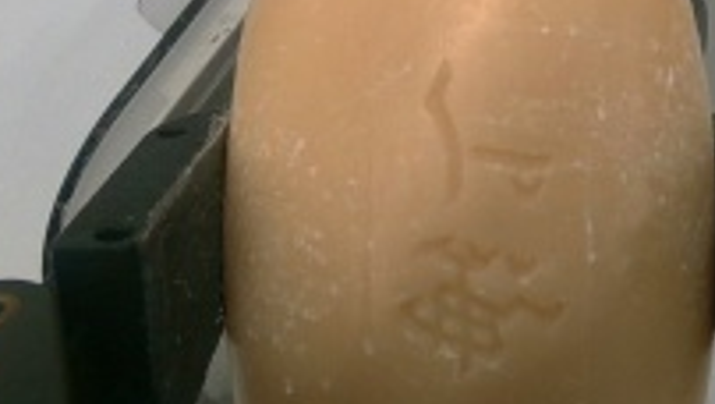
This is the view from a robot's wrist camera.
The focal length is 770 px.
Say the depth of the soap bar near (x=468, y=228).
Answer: 78 millimetres.
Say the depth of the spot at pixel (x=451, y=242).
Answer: 78 millimetres.
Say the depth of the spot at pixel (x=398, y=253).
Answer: 78 millimetres.
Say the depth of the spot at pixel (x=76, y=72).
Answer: 187 millimetres.
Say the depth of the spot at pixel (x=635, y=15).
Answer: 86 millimetres.
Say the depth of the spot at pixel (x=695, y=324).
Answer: 87 millimetres.
